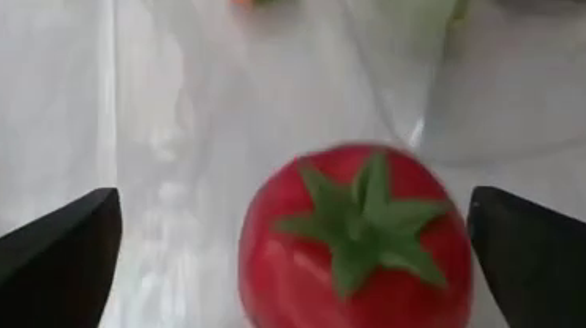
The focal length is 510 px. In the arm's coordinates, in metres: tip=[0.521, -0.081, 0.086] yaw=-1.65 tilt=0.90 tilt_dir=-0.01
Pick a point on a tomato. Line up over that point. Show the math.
Tomato: pixel (359, 262)
Spot straight below the gripper: (296, 234)
Error right in the image ≈ 0.014 m
Error up in the image ≈ -0.008 m
Image right, in the arm's axes = (cos(yaw), sin(yaw)) = (cos(-1.65), sin(-1.65)) = (-0.079, -0.997)
Image up, in the arm's axes = (-sin(yaw), cos(yaw)) = (0.997, -0.079)
Move = error right × image right + error up × image up = 0.014 × (-0.079, -0.997) + (-0.008) × (0.997, -0.079) = (-0.009, -0.013) m
New position = tip + move = (0.521, -0.081) + (-0.009, -0.013) = (0.512, -0.094) m
Length of the move = √((-0.009)² + (-0.013)²) = 0.016 m
Lined up before the move (within 0.02 m)? 0.016 < 0.02, so yes
